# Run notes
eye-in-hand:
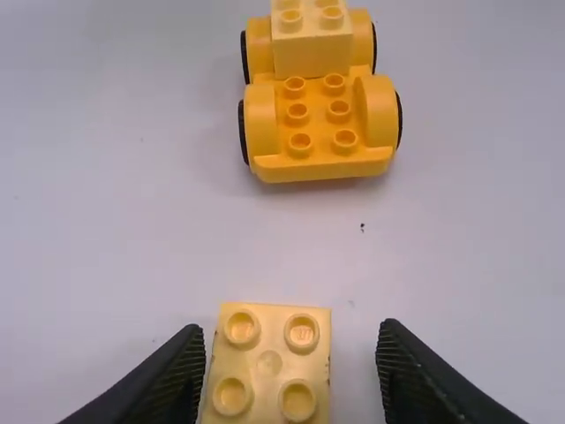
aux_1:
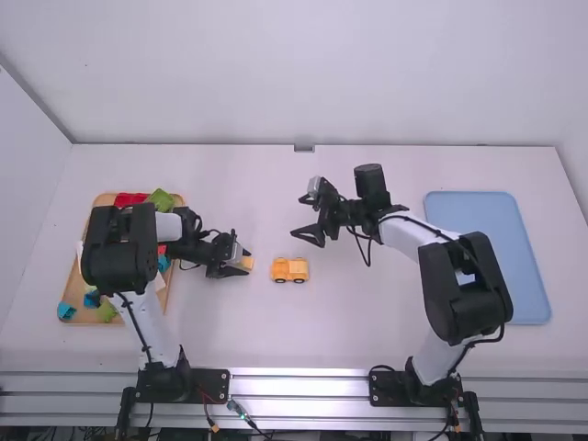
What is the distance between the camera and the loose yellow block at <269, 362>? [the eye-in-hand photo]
I'd estimate 3.5 inches.
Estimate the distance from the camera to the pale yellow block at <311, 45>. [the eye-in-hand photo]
Maybe 5.3 inches.
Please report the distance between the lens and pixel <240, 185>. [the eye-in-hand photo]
5.7 inches from the camera.
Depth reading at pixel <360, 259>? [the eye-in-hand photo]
Close to 4.9 inches.
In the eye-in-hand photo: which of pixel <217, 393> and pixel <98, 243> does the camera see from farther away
Pixel <98, 243> is farther.
